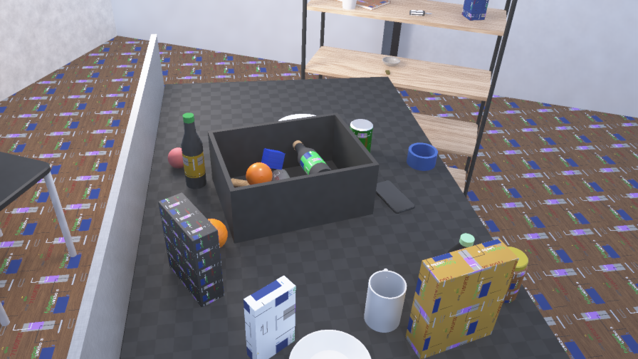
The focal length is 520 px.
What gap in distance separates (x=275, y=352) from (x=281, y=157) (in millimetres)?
562

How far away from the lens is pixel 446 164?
2.898m

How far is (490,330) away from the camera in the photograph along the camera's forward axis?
113.6cm

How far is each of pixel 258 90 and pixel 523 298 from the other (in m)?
1.293

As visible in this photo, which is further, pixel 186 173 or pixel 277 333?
pixel 186 173

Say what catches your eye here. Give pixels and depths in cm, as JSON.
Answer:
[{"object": "block", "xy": [273, 159], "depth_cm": 143.8}, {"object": "bottle", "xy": [310, 159], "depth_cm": 143.7}, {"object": "mug", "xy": [382, 308], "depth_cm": 109.4}, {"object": "phone", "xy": [394, 197], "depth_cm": 152.5}]

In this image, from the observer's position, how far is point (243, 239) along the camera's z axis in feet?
4.445

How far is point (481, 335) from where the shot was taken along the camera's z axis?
1.130 metres

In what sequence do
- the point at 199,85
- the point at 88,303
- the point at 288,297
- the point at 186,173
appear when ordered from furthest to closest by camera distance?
the point at 199,85 → the point at 186,173 → the point at 288,297 → the point at 88,303

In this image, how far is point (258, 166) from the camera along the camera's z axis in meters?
1.387

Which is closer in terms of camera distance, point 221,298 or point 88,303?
point 88,303

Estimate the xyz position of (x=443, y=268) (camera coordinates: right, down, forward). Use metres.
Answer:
(0.235, 0.168, 0.979)

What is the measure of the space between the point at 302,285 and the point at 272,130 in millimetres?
510

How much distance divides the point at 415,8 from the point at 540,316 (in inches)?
60.38

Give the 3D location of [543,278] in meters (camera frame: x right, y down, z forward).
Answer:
(0.958, 0.424, 2.205)

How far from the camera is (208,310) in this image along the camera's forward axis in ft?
3.838

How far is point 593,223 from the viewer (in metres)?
2.524

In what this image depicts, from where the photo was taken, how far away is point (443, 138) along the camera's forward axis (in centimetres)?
252.2
